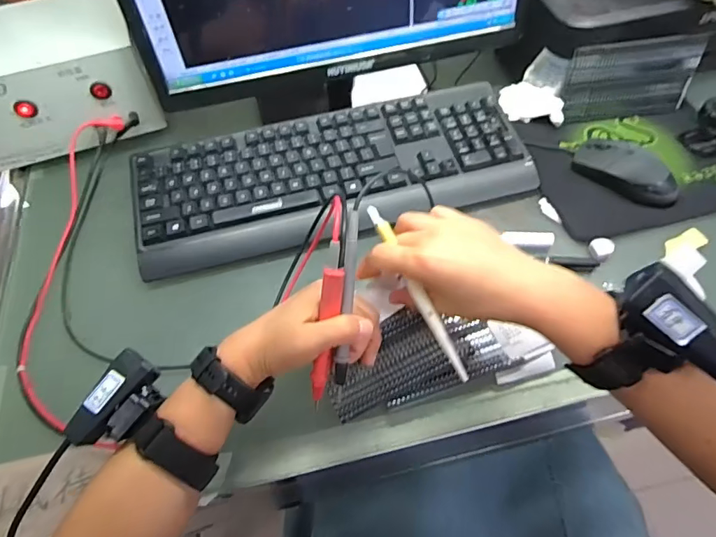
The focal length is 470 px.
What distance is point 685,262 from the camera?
1.416ft

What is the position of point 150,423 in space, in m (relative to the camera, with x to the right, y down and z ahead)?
(-0.147, 0.110, 0.337)

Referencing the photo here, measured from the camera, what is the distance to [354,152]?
53.3 centimetres

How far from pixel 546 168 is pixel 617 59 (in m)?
0.160

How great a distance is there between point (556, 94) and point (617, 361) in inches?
15.86

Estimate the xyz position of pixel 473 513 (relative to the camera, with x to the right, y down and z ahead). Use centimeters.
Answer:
(13.8, 29.2, 56.5)

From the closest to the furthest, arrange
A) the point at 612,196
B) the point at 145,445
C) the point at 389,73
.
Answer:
the point at 145,445, the point at 612,196, the point at 389,73

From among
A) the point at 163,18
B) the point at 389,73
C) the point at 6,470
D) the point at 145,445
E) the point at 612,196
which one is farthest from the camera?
the point at 389,73

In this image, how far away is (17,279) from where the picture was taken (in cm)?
49.0

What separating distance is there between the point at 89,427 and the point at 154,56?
0.375m

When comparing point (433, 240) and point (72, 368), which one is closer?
point (433, 240)

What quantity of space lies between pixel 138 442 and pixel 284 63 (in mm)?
418

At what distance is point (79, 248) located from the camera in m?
0.520

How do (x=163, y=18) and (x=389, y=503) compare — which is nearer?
(x=163, y=18)

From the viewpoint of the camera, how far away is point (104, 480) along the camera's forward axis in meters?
0.326

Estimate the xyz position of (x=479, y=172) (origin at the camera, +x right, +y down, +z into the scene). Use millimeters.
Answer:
(136, -108, 531)

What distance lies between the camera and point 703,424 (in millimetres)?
293

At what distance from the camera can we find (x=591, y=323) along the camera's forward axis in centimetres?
30.5

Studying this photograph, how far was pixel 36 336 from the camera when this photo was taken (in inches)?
18.73

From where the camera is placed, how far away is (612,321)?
0.305m

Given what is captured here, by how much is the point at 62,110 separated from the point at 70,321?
0.243 meters

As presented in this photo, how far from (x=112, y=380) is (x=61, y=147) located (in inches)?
14.25

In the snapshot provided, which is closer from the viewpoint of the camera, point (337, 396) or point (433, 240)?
point (433, 240)
